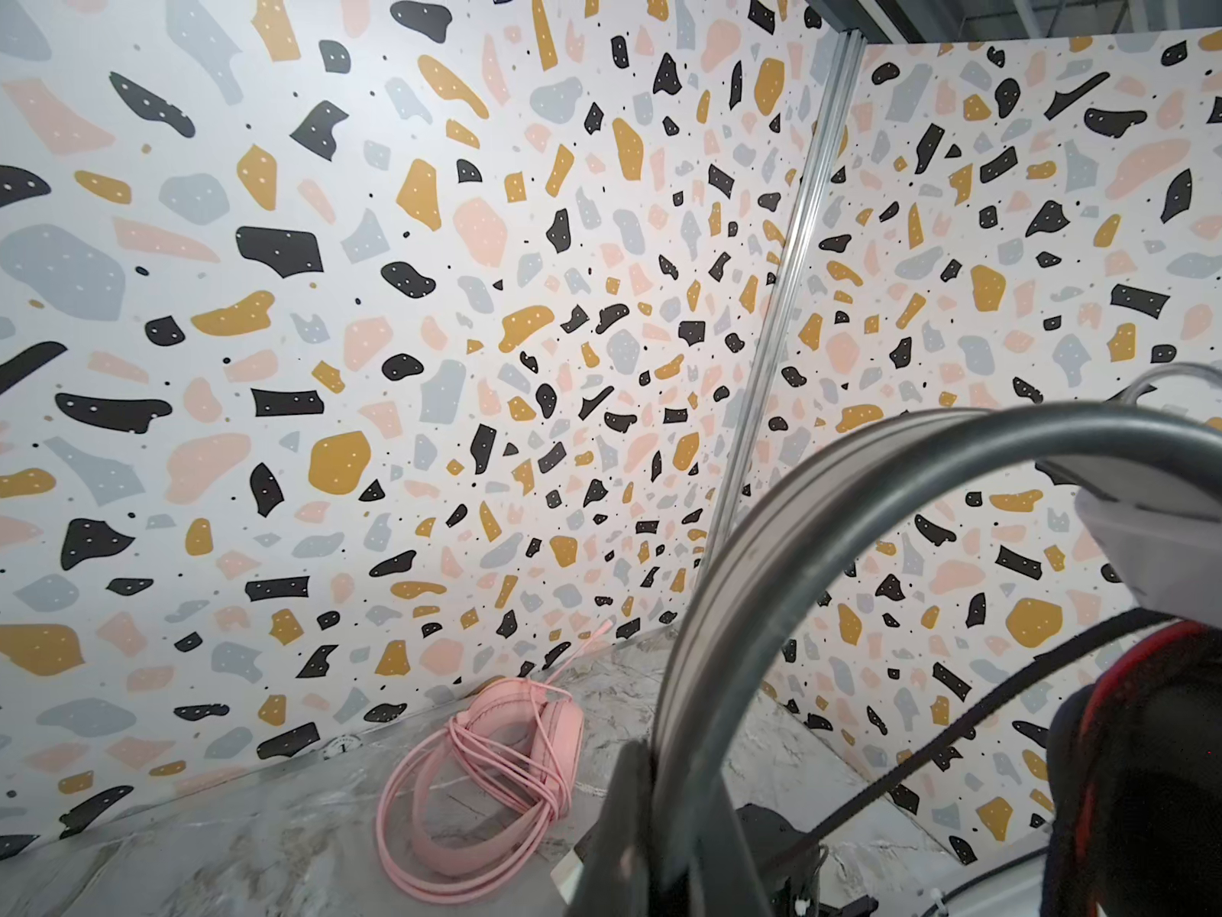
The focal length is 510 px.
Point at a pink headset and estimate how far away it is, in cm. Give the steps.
Pixel: (513, 701)
Edges: (466, 709), (559, 818)
Apparent size = √((559 - 466)² + (818 - 709)²) = 143 px
Actual size ≈ 15.7 cm
Distance = focal length · actual size / apparent size = 510 · 15.7 / 143 = 56.0 cm
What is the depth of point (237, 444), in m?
0.461
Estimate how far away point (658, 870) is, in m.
0.066
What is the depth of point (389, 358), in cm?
51.9
